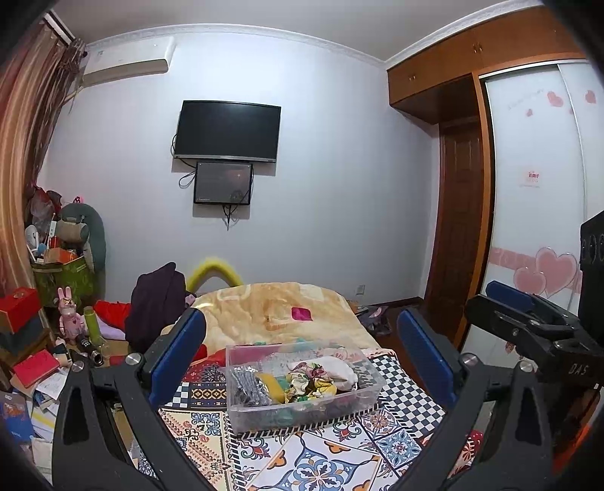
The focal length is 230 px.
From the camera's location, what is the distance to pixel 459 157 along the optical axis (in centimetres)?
183.3

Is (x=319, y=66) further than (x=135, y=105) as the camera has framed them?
Yes

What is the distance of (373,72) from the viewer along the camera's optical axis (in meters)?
1.76

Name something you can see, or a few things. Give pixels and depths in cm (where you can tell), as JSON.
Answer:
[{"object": "clear plastic bin", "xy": [368, 402]}, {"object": "yellow blanket", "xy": [272, 306], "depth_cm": 92.2}, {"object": "floral cloth", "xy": [308, 382], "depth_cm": 32.9}, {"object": "wardrobe", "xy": [536, 196]}, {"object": "dark garment", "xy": [157, 302], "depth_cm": 79.0}, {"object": "patterned cloth", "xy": [325, 457]}]

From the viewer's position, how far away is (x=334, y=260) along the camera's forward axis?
6.366 ft

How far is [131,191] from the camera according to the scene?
1312 millimetres

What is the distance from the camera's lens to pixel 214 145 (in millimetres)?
1402

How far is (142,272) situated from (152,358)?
1786 millimetres

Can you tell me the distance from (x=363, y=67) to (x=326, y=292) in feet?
6.88

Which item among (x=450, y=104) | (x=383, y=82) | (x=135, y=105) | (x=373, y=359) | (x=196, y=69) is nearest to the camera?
(x=373, y=359)

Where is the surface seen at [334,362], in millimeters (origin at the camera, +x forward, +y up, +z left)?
(362, -206, -56)

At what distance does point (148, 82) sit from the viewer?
1169mm

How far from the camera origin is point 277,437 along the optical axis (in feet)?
0.89

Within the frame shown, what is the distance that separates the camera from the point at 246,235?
1665 millimetres

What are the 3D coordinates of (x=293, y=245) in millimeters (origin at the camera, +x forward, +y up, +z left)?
(1798, -14, 66)

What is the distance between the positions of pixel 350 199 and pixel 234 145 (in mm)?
1020

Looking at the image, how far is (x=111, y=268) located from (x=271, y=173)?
1.46 metres
